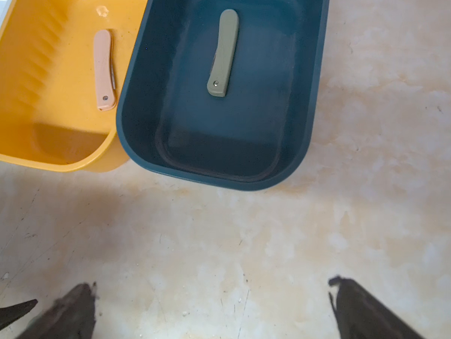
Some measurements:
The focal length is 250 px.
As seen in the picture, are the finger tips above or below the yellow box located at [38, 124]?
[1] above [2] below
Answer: 2
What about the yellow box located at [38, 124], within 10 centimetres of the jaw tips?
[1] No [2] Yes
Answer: 1
